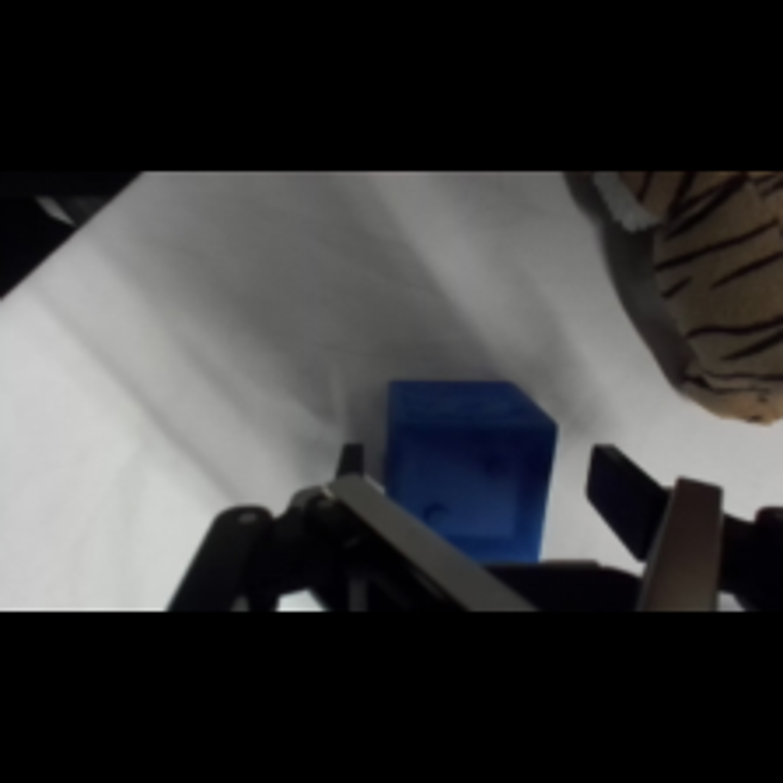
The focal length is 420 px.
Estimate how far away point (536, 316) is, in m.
0.179
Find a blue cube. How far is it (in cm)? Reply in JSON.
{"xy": [473, 463], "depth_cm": 14.5}
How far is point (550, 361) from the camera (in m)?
0.185
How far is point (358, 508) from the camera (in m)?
0.099
